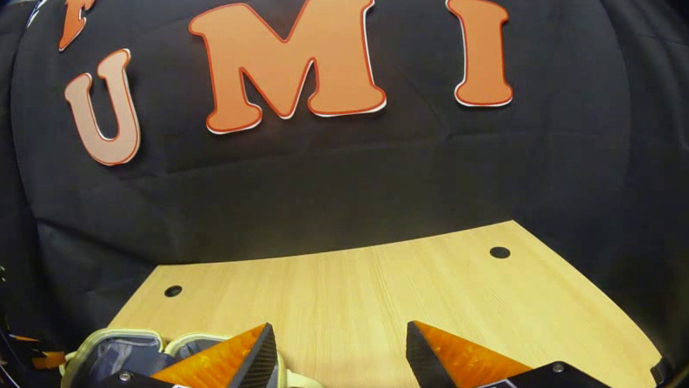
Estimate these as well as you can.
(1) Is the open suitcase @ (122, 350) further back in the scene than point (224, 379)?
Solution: Yes.
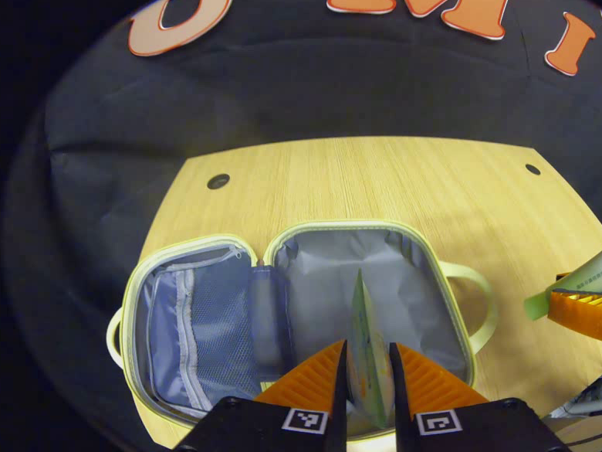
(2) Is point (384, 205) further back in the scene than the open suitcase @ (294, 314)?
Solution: Yes.
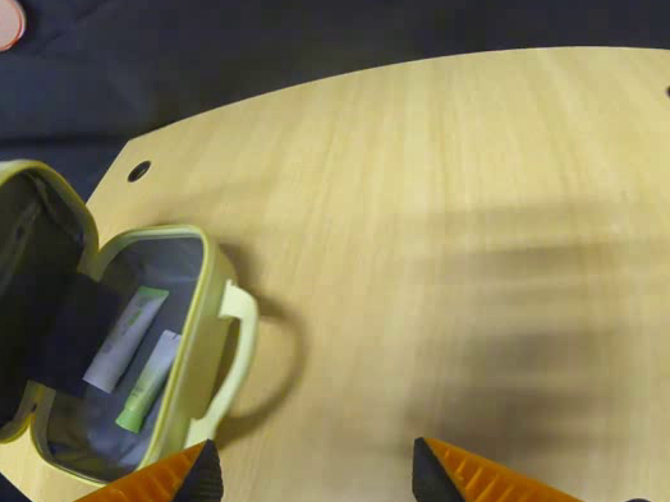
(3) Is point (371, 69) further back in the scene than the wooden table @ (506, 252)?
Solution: Yes.
